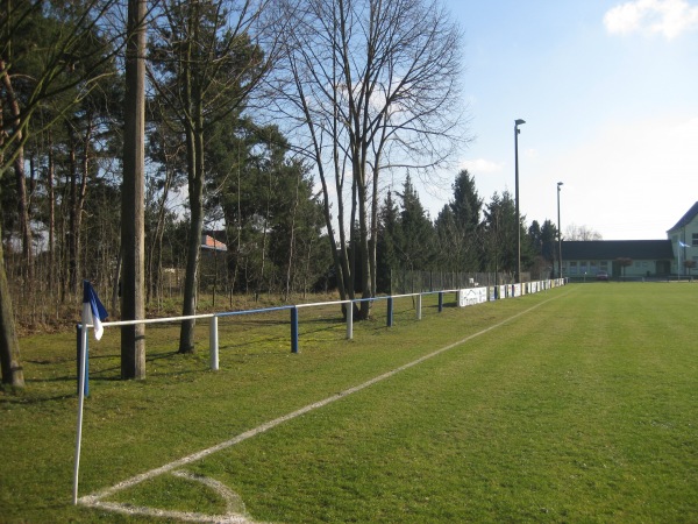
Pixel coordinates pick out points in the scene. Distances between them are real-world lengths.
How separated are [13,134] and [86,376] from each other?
11.3 ft

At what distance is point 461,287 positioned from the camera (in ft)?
135

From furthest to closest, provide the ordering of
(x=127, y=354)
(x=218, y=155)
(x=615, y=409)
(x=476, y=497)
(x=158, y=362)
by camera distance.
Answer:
(x=218, y=155), (x=158, y=362), (x=127, y=354), (x=615, y=409), (x=476, y=497)

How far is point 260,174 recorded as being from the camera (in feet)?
123

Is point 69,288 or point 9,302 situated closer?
point 9,302

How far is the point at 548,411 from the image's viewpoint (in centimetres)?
761

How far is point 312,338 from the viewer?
1631 centimetres

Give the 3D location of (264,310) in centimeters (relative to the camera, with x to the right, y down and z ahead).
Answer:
(-179, 103, 1264)

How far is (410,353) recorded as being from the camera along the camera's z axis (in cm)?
1338

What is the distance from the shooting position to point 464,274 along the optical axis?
43281 mm

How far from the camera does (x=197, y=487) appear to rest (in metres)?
4.89

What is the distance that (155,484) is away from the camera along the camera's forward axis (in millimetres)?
4934

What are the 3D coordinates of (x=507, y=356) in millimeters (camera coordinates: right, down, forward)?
(3374, 2014, 12625)

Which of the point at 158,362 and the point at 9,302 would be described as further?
the point at 158,362

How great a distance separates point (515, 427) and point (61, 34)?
773cm

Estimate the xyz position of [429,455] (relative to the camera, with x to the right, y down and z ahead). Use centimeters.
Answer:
(79, 189, 579)

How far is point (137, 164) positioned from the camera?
387 inches

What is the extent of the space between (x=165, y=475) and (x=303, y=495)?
131 cm

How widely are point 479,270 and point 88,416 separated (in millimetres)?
52665

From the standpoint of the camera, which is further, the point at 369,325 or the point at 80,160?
the point at 80,160

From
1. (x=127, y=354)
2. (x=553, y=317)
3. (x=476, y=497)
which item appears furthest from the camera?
(x=553, y=317)

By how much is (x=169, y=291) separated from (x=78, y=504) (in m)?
24.1

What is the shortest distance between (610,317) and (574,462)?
64.0 feet
